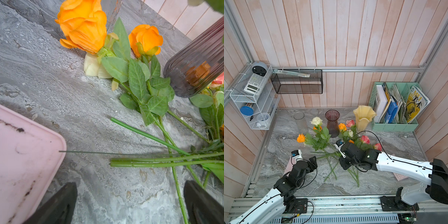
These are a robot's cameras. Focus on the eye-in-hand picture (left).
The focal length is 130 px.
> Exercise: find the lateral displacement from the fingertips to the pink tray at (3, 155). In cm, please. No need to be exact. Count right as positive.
-10
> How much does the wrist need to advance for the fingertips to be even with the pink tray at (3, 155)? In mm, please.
16
